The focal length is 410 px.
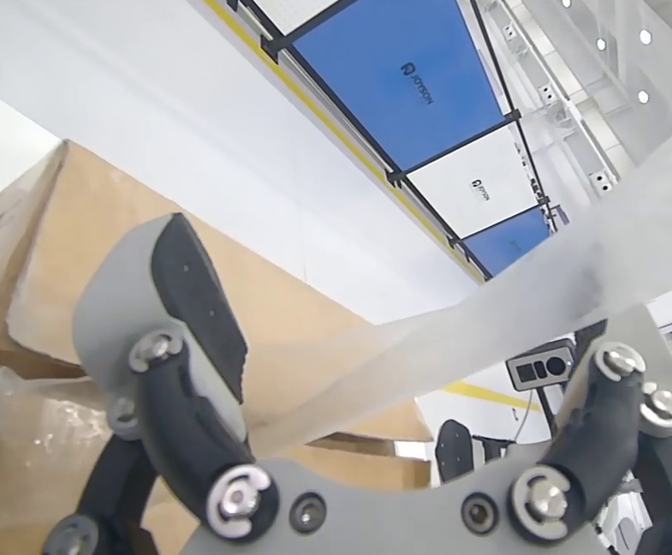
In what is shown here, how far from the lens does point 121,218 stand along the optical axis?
21.3 cm

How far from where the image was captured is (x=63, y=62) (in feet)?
3.70

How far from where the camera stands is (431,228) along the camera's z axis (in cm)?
368.8

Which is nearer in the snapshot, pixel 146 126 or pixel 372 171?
pixel 146 126

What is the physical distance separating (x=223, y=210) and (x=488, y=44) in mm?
1936

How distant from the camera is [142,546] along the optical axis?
8.4 centimetres

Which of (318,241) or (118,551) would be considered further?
(318,241)

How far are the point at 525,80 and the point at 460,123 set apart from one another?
420.1cm

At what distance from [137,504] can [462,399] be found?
3.01m

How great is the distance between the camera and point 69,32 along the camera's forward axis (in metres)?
1.17

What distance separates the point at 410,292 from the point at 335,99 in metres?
1.34

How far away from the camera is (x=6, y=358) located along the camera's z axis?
147mm

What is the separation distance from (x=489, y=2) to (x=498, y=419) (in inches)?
249.49

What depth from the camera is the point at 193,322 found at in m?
0.10

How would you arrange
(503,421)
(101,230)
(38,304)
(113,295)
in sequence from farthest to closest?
(503,421) > (101,230) > (38,304) > (113,295)

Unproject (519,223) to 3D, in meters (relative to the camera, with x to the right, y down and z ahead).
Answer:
(1.849, -0.528, 3.919)

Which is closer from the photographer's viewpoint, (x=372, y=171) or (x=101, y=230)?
(x=101, y=230)

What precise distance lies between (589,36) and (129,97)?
720.8cm

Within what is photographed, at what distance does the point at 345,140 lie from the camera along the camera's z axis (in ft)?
8.63

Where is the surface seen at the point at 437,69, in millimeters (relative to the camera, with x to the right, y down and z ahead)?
(632, -1306, 2386)

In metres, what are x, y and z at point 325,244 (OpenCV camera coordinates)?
(-0.046, -0.161, 2.004)

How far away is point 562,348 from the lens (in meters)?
0.37

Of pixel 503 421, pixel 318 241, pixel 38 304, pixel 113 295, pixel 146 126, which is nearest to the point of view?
pixel 113 295
